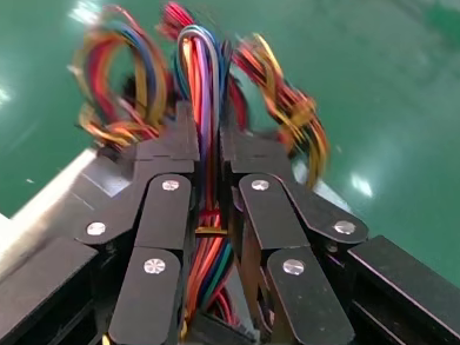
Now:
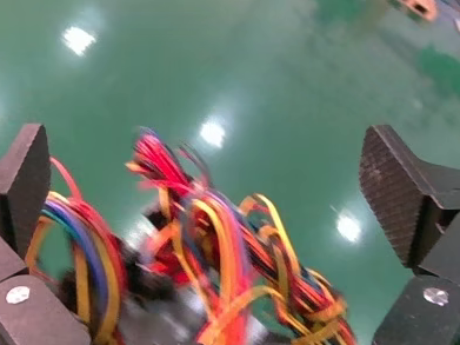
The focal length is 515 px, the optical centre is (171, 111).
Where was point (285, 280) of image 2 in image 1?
[273, 85]
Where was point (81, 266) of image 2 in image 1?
[140, 70]
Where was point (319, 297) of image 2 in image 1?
[296, 96]
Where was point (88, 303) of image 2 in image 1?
[143, 93]
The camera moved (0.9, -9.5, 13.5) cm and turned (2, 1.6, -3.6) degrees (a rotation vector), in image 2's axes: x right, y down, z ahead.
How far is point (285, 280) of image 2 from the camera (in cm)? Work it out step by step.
Match in image 1: (273, 85)
Lens distortion: small
With the camera's turn undone = (273, 85) rotated by (-2, -1.6, 3.6) degrees = (259, 109)
Shift in y = 109 − 280 = -171 px
Pixels from centre = 109 − 111 = -2 px
Depth = (focal length × move down − pixels from centre × move ahead) ÷ shift = (515 × (-9.5) − (-2) × 13.5) ÷ (-171) = (-4892.5 − (-27)) ÷ (-171) = -4865.5 ÷ (-171) = 28.5 cm
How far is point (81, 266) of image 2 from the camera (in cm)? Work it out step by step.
Match in image 1: (140, 70)
Lens distortion: small
With the camera's turn undone = (140, 70) rotated by (-2, -1.6, 3.6) degrees = (128, 86)
Shift in y = 86 − 266 = -180 px
Pixels from centre = 86 − 111 = -25 px
Depth = (focal length × move down − pixels from centre × move ahead) ÷ shift = (515 × (-9.5) − (-25) × 13.5) ÷ (-180) = (-4892.5 − (-337.5)) ÷ (-180) = -4555 ÷ (-180) = 25.3 cm
